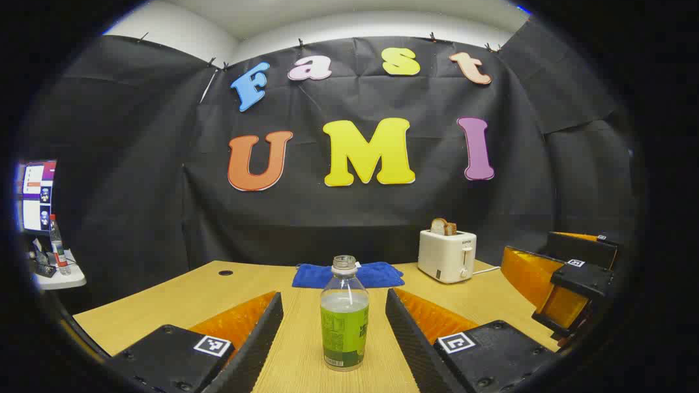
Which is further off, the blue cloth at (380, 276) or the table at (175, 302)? the blue cloth
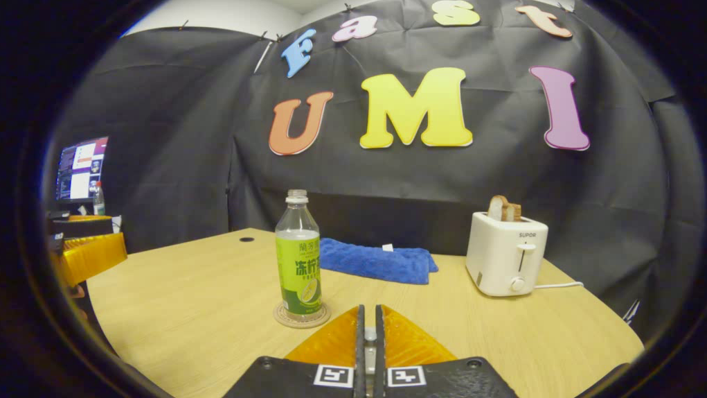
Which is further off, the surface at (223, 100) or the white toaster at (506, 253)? the surface at (223, 100)
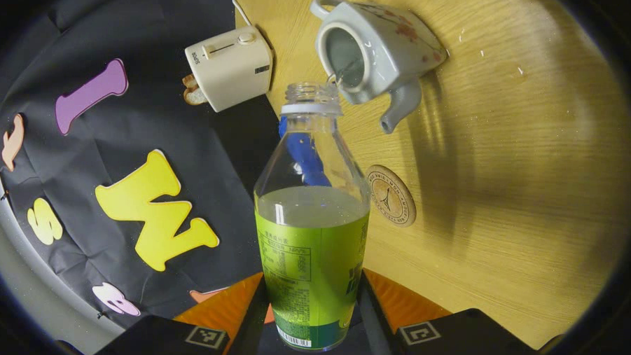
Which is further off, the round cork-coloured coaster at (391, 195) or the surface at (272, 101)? the surface at (272, 101)
